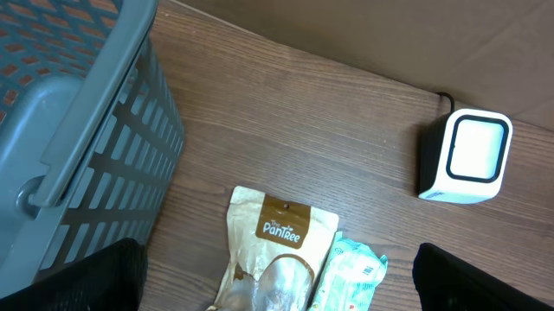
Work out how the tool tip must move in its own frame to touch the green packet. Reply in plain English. 10.3 cm right, 23.0 cm down and 19.8 cm forward in the hand's frame.
